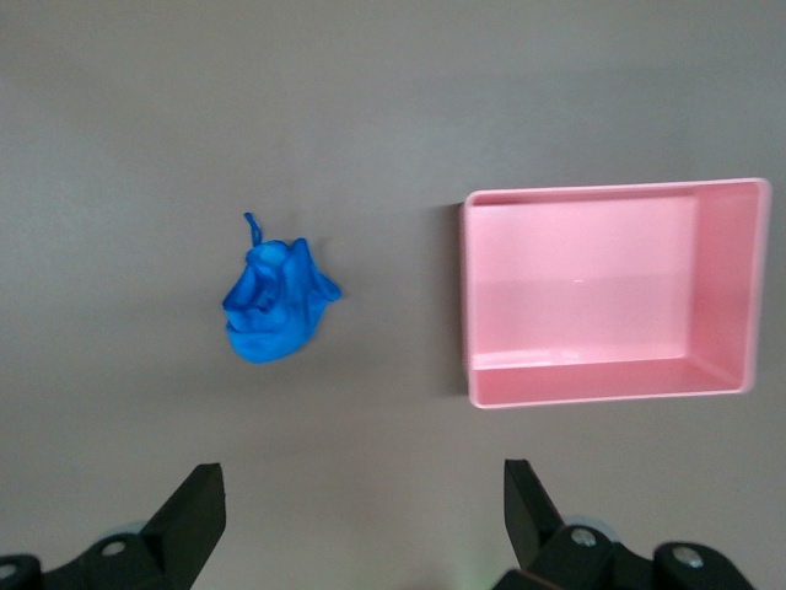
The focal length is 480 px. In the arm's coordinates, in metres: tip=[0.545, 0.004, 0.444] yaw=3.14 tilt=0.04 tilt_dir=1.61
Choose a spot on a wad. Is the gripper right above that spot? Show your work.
Wad: pixel (276, 301)
Going straight down, the gripper lands at: (383, 287)
Error right in the picture: about -0.129 m
Error up in the picture: about -0.011 m
Picture right, in the arm's axes = (cos(yaw), sin(yaw)) = (cos(3.14), sin(3.14)) = (-1.000, 0.002)
Picture up, in the arm's axes = (-sin(yaw), cos(yaw)) = (-0.002, -1.000)
Move = error right * picture right + error up * picture up = -0.129 * (-1.000, 0.002) + (-0.011) * (-0.002, -1.000) = (0.129, 0.011) m
Goal = tip + move = (0.545, 0.004) + (0.129, 0.011) = (0.674, 0.015) m
Length of the move = sqrt(0.129^2 + 0.011^2) = 0.129 m
Lined up (within 0.02 m)? 0.129 >= 0.02, so no
